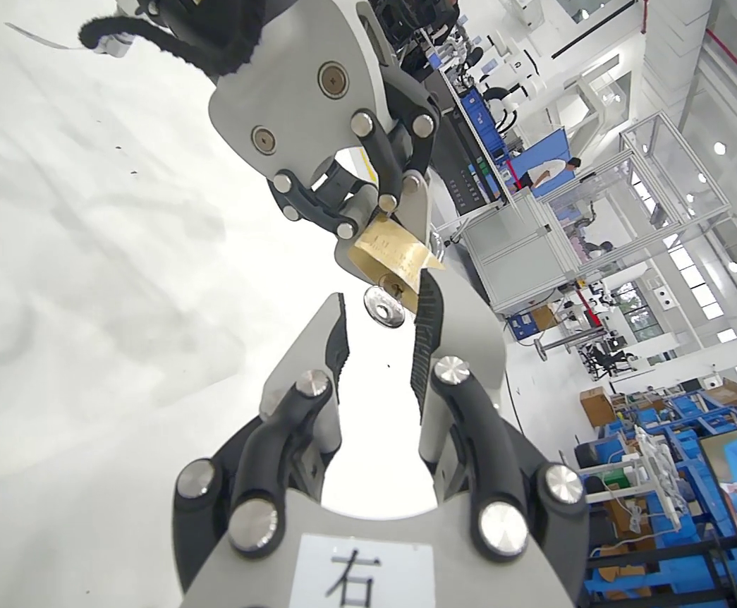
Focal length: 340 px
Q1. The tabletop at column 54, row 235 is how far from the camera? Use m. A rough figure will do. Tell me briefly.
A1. I'd estimate 0.2 m.

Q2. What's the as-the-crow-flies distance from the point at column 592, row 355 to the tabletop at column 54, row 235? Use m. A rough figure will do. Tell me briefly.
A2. About 7.7 m.

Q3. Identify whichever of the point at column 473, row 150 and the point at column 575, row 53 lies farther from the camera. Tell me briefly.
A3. The point at column 575, row 53 is deeper.

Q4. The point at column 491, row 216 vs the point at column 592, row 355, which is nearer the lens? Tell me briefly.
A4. It looks like the point at column 491, row 216 is nearer.

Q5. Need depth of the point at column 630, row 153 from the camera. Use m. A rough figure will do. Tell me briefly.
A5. That's 2.5 m.

